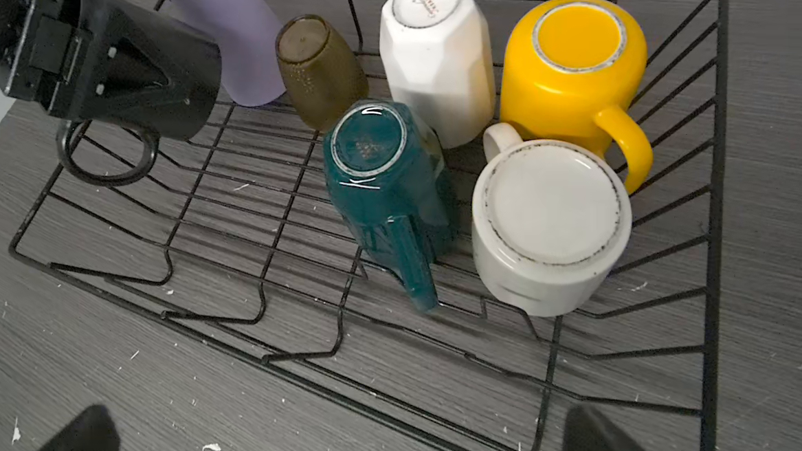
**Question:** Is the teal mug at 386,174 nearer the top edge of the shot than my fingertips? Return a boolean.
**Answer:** True.

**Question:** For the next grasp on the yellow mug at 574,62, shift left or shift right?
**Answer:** The answer is right.

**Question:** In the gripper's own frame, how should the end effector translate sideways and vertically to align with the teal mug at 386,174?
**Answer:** The sideways and vertical offset from the gripper's axis to the teal mug at 386,174 is 2.9 centimetres right and 3.6 centimetres down.

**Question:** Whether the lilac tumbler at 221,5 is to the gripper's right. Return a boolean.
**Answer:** False

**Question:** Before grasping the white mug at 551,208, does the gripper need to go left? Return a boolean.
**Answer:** False

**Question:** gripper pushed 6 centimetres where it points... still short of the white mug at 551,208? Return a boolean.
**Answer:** True

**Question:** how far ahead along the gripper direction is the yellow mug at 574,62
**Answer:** 20.5 centimetres along the approach axis.

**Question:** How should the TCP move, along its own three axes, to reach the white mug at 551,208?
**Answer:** The fingertips will meet the white mug at 551,208 after a gripper-frame move of 12.0 centimetres right, 4.9 centimetres down and 15.5 centimetres forward.

